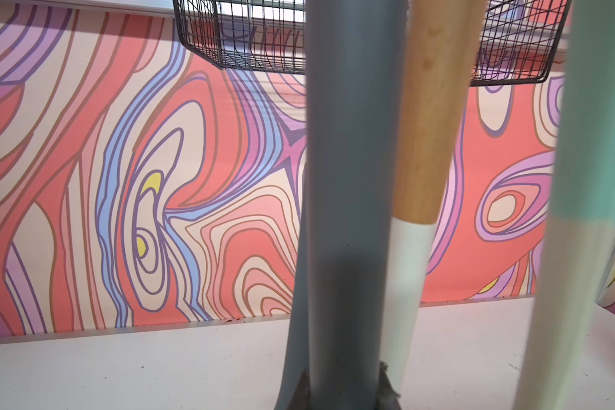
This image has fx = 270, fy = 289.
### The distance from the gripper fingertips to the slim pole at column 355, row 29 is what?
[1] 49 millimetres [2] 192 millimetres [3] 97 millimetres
[3] 97 millimetres

